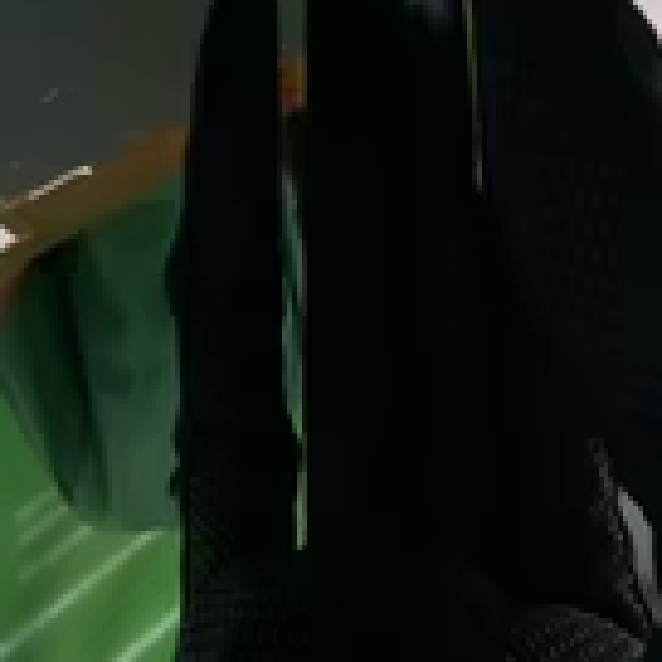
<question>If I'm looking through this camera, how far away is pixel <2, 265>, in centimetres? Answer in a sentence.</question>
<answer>The camera is separated from pixel <2, 265> by 33.4 cm.</answer>
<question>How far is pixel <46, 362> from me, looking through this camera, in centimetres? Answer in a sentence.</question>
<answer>Pixel <46, 362> appears at a camera distance of 84.0 cm.</answer>
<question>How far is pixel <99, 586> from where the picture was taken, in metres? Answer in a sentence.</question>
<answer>Pixel <99, 586> lies at roughly 1.207 m from the camera.</answer>
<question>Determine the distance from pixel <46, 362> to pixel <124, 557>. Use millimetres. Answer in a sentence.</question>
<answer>Pixel <46, 362> and pixel <124, 557> are 454 mm apart.</answer>
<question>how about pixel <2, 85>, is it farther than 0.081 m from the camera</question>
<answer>yes</answer>
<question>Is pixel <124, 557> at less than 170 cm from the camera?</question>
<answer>yes</answer>
